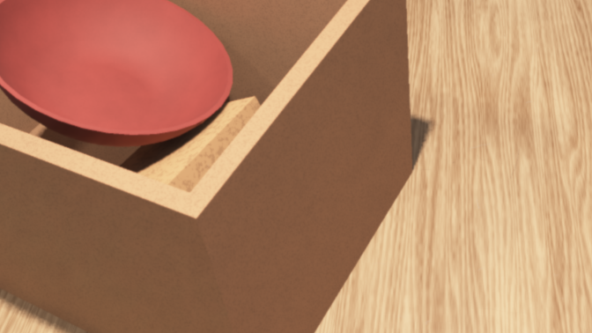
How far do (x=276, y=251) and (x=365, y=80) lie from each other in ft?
0.349

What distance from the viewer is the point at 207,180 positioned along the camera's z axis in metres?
0.334

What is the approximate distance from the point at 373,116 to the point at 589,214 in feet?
0.525

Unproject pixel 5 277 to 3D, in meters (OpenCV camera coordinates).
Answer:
(-0.183, 0.070, 0.504)

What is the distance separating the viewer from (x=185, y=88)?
20.12 inches

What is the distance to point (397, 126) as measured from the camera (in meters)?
0.500

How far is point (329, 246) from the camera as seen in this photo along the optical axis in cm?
45.6

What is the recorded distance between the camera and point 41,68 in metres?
0.493

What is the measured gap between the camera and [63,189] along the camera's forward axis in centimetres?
36.6

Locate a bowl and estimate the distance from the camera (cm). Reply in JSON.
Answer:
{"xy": [104, 61], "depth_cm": 51.9}

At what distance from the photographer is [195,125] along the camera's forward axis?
45.2 centimetres

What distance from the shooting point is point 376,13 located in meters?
0.421

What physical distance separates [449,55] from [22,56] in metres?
0.324

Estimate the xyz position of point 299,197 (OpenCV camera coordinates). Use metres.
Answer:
(0.002, 0.016, 0.402)
